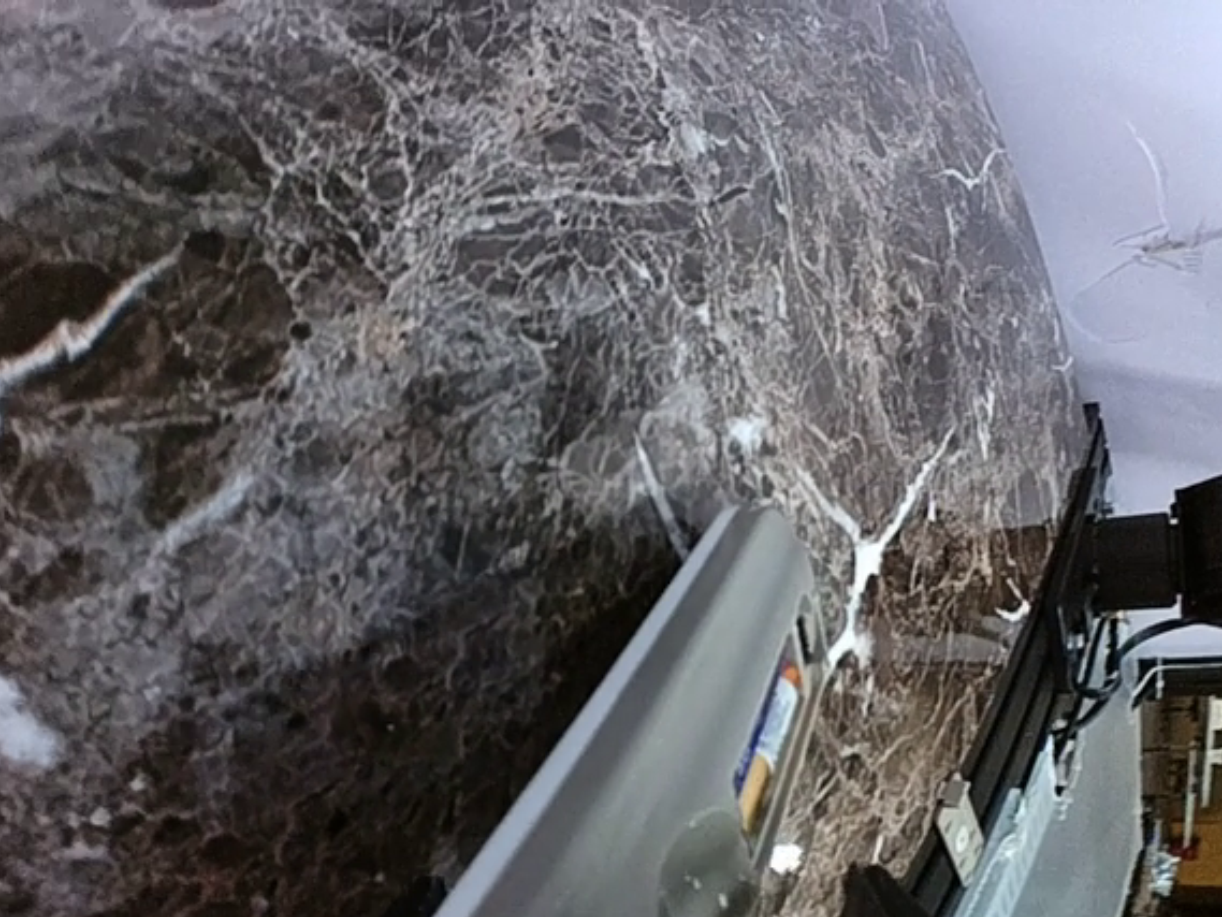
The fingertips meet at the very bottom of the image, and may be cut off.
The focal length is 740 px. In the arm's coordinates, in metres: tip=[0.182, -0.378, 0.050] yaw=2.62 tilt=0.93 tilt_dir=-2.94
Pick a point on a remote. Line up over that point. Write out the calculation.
Remote: pixel (611, 838)
Spot straight below the gripper: (496, 849)
Gap right in the image ≈ -0.015 m, ignoring height (the point only appears right of the landing spot because of the viewpoint)
Gap up in the image ≈ 0.016 m
Image right, in the arm's axes = (cos(yaw), sin(yaw)) = (cos(2.62), sin(2.62)) = (-0.867, 0.498)
Image up, in the arm's axes = (-sin(yaw), cos(yaw)) = (-0.498, -0.867)
Move = gap right * image right + gap up * image up = -0.015 * (-0.867, 0.498) + 0.016 * (-0.498, -0.867) = (0.005, -0.021) m
Target = tip + move = (0.182, -0.378) + (0.005, -0.021) = (0.187, -0.399) m
Length of the move = sqrt(0.005^2 + (-0.021)^2) = 0.022 m
Lined up already (within 0.02 m)? 0.022 >= 0.02, so no
